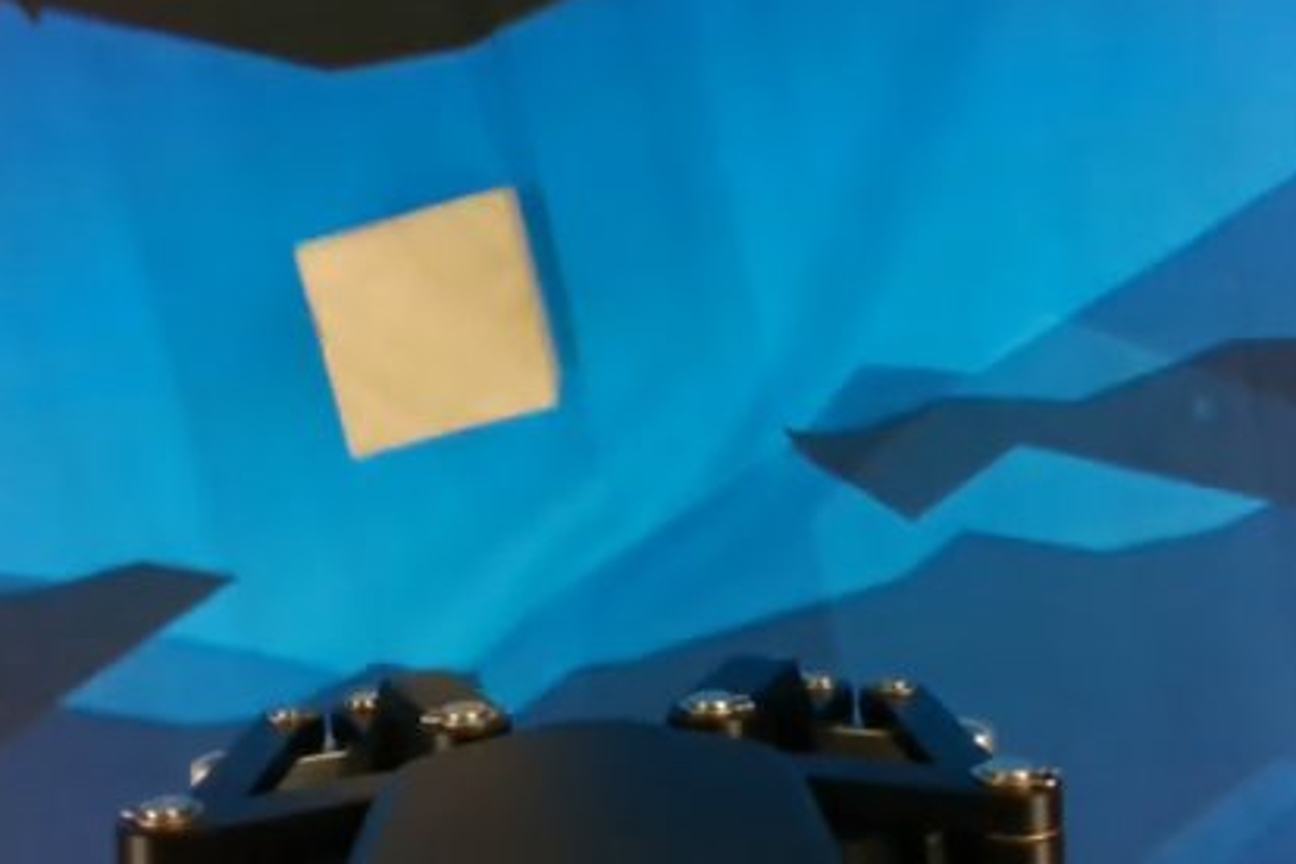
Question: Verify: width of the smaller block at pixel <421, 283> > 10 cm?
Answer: no

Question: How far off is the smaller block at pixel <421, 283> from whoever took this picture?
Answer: about 37.7 cm

